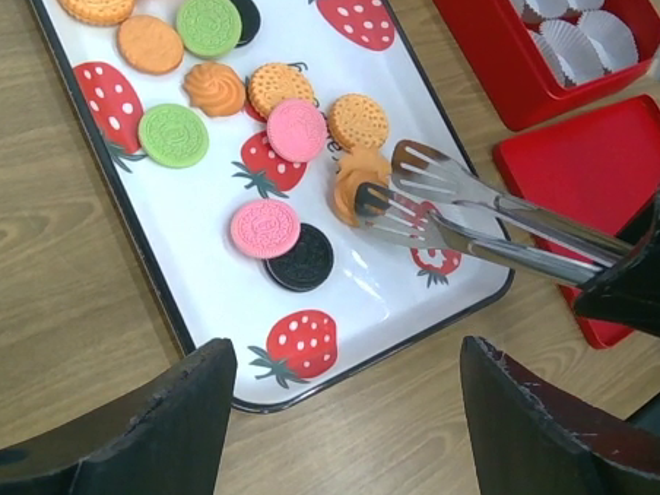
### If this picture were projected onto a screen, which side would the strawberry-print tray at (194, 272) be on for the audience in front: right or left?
Left

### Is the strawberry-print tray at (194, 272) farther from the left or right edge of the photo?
Right

